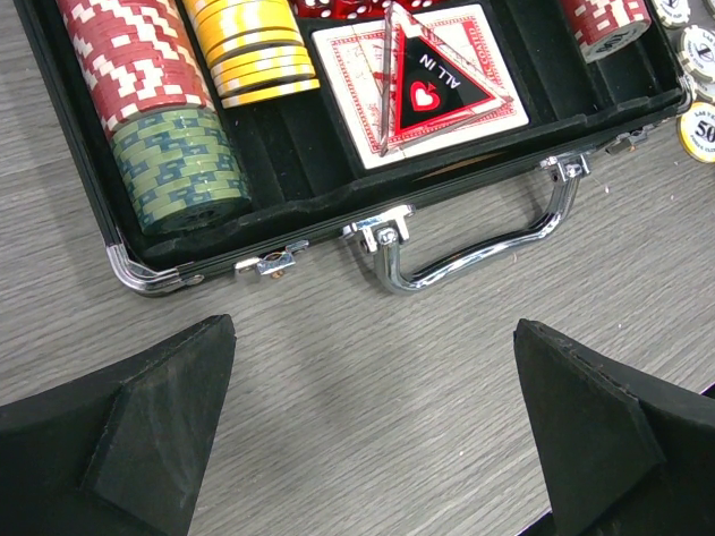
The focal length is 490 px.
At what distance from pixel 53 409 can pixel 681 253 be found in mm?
317

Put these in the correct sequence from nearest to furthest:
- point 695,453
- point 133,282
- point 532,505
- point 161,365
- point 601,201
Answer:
point 695,453 < point 161,365 < point 133,282 < point 532,505 < point 601,201

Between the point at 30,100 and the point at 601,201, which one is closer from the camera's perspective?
the point at 30,100

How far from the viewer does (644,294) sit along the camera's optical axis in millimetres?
269

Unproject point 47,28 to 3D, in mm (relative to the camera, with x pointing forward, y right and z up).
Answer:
(179, -111, 85)

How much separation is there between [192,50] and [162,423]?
0.144 meters

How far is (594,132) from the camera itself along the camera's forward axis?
0.237 m

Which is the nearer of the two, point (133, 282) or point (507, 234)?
point (133, 282)

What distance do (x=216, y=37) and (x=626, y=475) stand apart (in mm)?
189

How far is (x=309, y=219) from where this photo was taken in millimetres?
188

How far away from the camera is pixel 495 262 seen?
24.7 cm

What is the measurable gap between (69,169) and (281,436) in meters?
0.139

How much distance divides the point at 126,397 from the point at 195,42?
15.8 centimetres

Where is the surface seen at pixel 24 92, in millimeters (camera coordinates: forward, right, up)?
(202, -134, 71)

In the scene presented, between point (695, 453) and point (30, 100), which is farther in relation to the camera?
point (30, 100)

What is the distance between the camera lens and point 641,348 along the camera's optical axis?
262 millimetres

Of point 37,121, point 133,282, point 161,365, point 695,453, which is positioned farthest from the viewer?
point 37,121

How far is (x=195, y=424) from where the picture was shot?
0.392ft

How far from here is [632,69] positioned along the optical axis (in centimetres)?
27.0

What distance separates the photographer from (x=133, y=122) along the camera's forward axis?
0.166m

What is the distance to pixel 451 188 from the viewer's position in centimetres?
20.5

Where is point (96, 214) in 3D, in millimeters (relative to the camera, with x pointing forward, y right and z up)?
(167, -87, 18)

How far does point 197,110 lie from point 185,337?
90mm
